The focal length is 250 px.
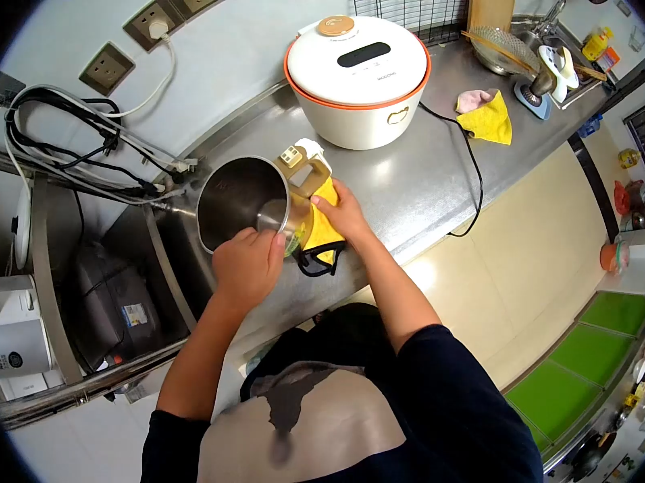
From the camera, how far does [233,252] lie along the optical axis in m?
0.289

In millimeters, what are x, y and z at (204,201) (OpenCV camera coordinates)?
(-218, -74, 420)

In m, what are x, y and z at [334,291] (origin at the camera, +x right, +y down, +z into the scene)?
(0.025, 0.109, 0.535)

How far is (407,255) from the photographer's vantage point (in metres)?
0.521

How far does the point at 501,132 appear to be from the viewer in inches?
18.90

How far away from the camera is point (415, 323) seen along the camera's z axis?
1.086ft

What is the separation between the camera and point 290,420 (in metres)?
0.218

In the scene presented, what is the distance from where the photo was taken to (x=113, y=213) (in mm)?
544

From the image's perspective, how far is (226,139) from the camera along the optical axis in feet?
1.974

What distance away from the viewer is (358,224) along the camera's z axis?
0.422 m

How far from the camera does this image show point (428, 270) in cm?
121.2

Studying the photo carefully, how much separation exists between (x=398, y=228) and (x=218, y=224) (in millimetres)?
375

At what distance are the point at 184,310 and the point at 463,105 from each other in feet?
2.827

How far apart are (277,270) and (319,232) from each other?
0.173 m

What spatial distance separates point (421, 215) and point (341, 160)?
225 millimetres

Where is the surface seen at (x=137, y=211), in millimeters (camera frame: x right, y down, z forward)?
(-482, -79, 510)
